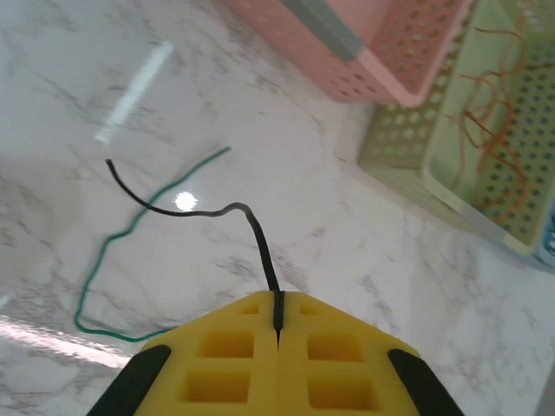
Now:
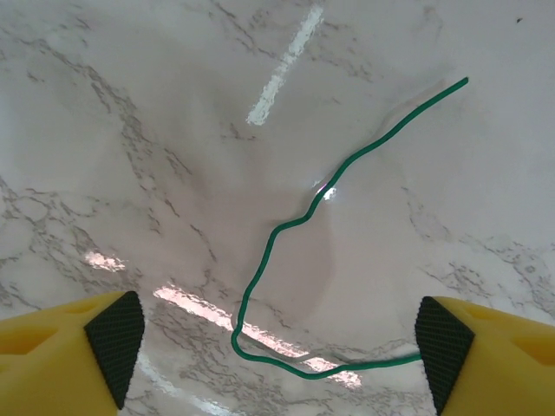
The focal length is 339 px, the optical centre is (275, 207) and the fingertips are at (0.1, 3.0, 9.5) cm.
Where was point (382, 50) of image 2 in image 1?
[179, 126]
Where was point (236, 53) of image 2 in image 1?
[76, 122]
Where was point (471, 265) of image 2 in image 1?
[244, 257]
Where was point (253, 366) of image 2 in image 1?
[92, 337]
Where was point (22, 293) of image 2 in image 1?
out of view
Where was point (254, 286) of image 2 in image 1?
[91, 280]
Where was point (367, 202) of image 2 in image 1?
[173, 219]
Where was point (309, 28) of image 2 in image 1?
[129, 109]
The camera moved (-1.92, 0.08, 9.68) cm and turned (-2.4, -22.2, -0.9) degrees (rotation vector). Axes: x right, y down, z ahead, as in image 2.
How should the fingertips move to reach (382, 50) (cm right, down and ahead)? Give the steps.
In image 1: (179, 126)
Lens distortion: small
Without the rotation = (179, 126) rotated by (2.4, 22.2, 0.9) degrees = (314, 113)
Parallax in x = 314 − 382 = -68 px
Pixels from centre = 314 − 275 = 39 px
Depth = (focal length × move right − pixels from centre × move ahead) / parallax = (339 × (-1.92) − 39 × 9.68) / (-68) = (-650.88 − 377.52) / (-68) = -1028.4 / (-68) = 15.1 cm
Right of the camera = (x − centre x) × depth / focal length = (382 − 275) × 15.1 / 339 = 4.8 cm
Down from the camera = (y − centre y) × depth / focal length = (50 − 207) × 15.1 / 339 = -7.0 cm
From the fingertips = (right, down, depth) − fingertips = (4.8, -7.0, 15.1) − (0.1, 3.0, 9.5) = (4.7, -10.0, 5.6) cm
Between the fingers? no
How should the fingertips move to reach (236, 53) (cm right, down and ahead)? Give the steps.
In image 1: (76, 122)
Lens distortion: small
Without the rotation = (76, 122) rotated by (2.4, 22.2, 0.9) degrees = (226, 117)
Parallax in y = 117 − 53 = 64 px
Pixels from centre = 117 − 207 = -90 px
Depth = (focal length × move down − pixels from centre × move ahead) / parallax = (339 × 0.08 − (-90) × 9.68) / 64 = (27.12 − (-871.2)) / 64 = 898.32 / 64 = 14.0 cm
Right of the camera = (x − centre x) × depth / focal length = (236 − 275) × 14.0 / 339 = -1.6 cm
Down from the camera = (y − centre y) × depth / focal length = (53 − 207) × 14.0 / 339 = -6.4 cm
From the fingertips = (right, down, depth) − fingertips = (-1.6, -6.4, 14.0) − (0.1, 3.0, 9.5) = (-1.7, -9.4, 4.5) cm
Between the fingers? no
